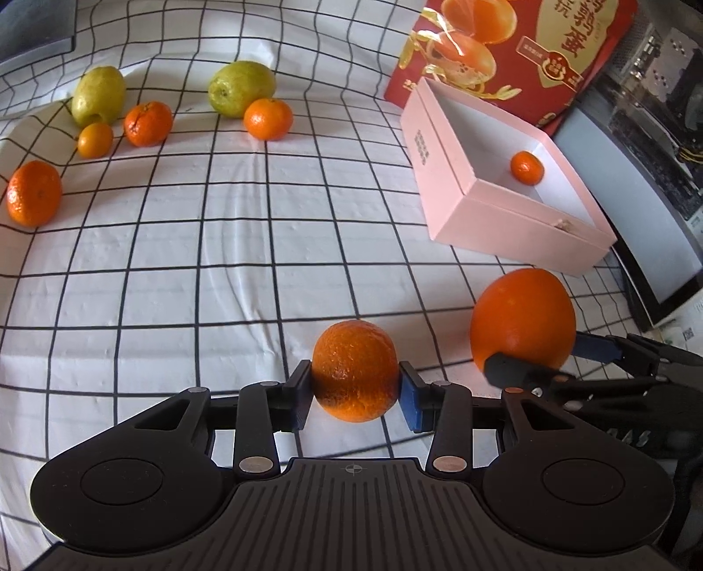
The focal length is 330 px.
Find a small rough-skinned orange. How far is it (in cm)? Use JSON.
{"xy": [355, 370], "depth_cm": 12.4}
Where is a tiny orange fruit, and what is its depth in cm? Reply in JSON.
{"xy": [95, 139], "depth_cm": 18.7}
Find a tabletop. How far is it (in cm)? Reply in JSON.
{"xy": [176, 246], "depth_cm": 18.7}
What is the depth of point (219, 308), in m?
0.175
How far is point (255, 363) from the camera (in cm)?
16.5
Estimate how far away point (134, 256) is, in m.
0.174
